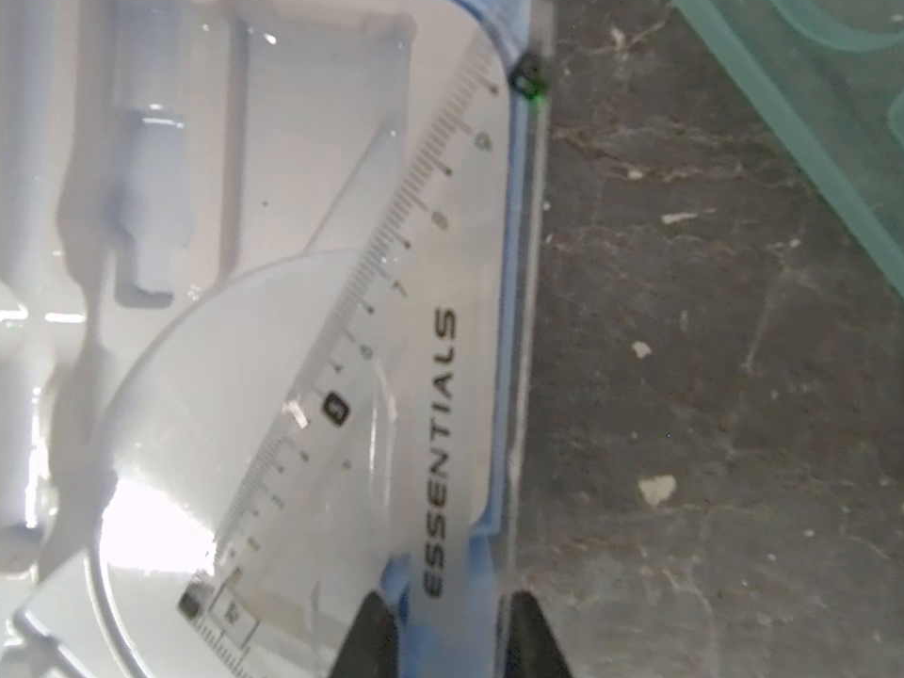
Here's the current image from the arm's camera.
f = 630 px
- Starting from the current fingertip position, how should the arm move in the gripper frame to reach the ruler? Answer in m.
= 0.012 to the left; 0.022 up; 0.019 forward
